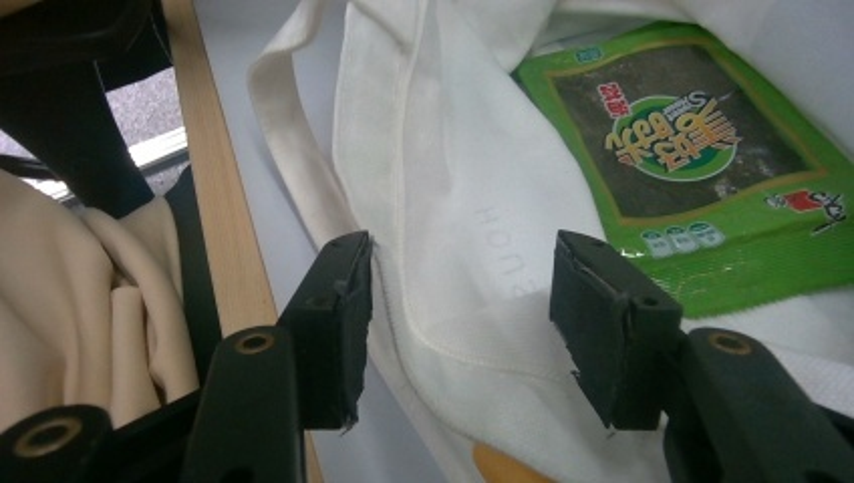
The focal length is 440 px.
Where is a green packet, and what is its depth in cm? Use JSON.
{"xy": [722, 180], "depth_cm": 18.2}
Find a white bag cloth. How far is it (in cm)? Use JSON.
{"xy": [450, 176], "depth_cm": 17.4}
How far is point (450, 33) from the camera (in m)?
0.195
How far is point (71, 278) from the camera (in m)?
0.268
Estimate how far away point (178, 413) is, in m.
0.064
